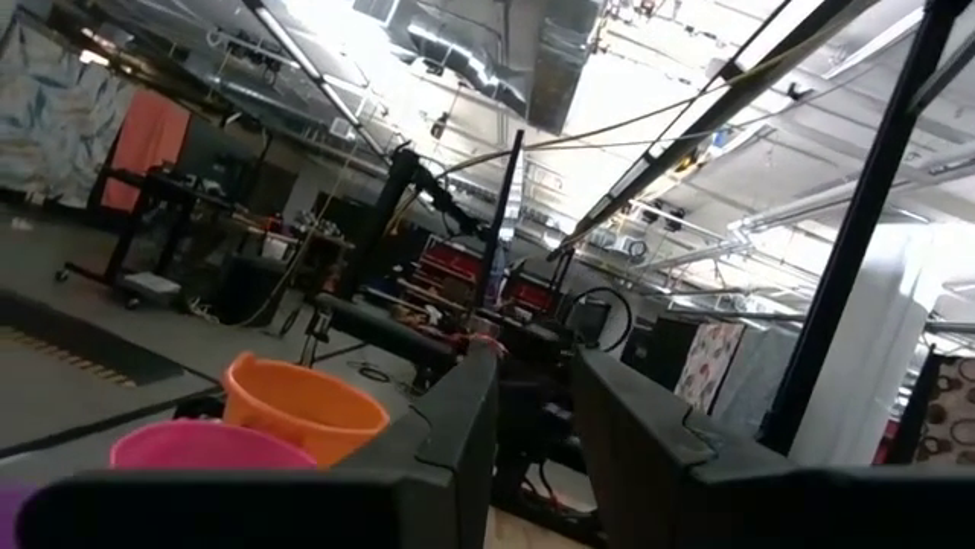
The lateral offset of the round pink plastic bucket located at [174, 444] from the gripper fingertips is 9.7in left.
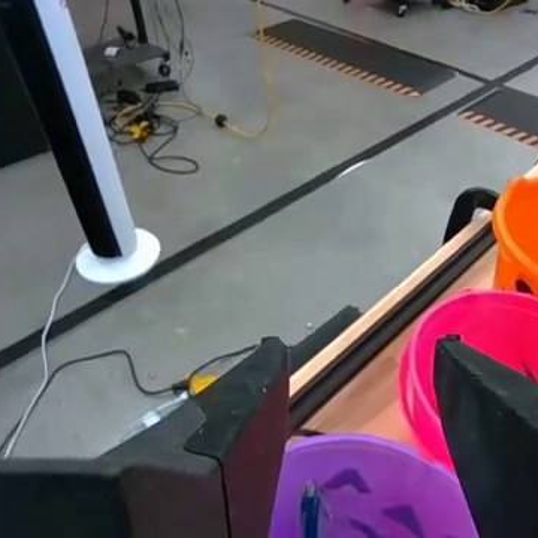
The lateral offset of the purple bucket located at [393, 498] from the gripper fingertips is 1.3in right.
